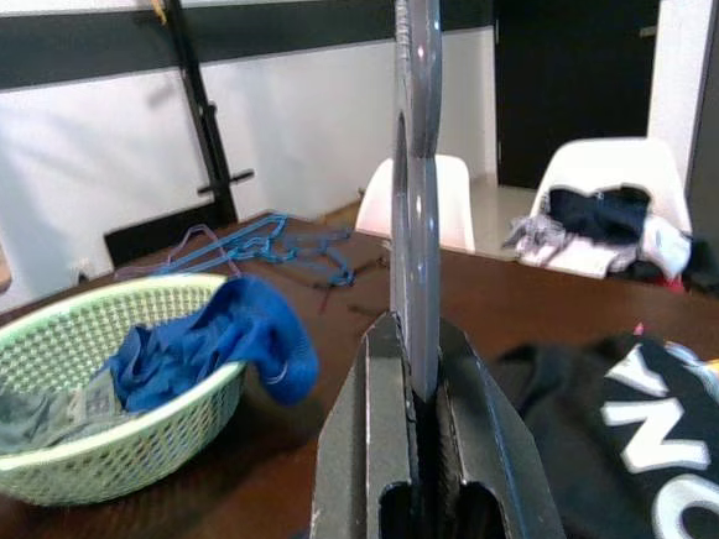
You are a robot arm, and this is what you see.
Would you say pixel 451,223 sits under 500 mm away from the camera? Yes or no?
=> No.
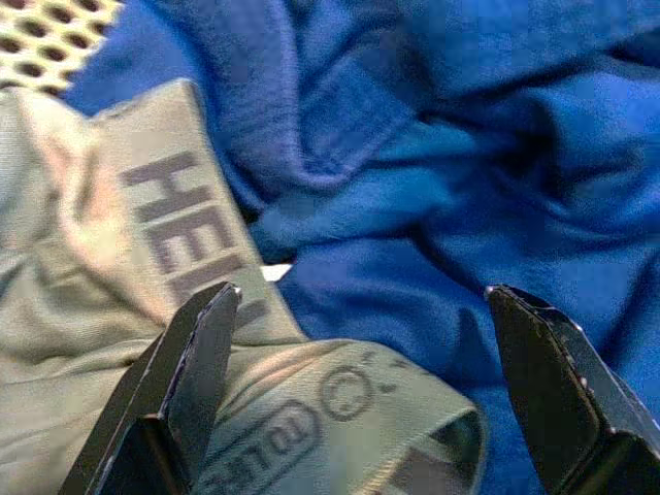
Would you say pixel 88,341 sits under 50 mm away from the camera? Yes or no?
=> No.
